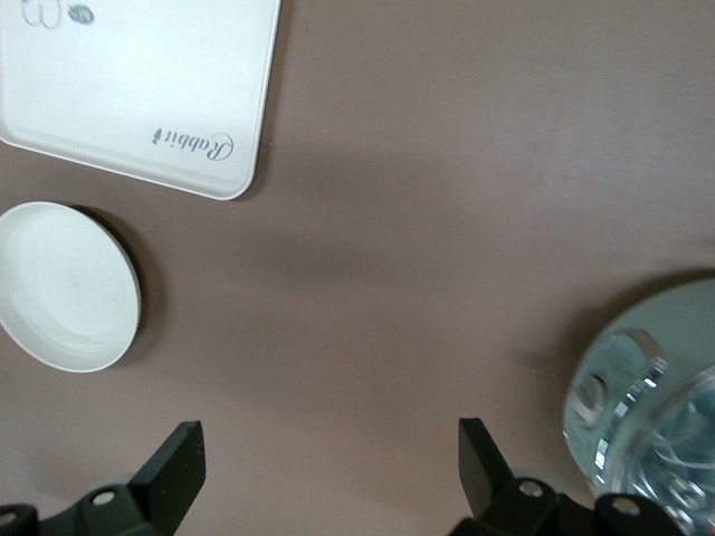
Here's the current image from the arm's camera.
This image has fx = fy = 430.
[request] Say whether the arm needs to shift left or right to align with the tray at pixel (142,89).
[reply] left
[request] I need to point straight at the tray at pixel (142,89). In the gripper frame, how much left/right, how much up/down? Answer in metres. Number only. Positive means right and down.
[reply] (-0.200, -0.205)
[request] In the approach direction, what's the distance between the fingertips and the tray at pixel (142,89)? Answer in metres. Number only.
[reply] 0.285
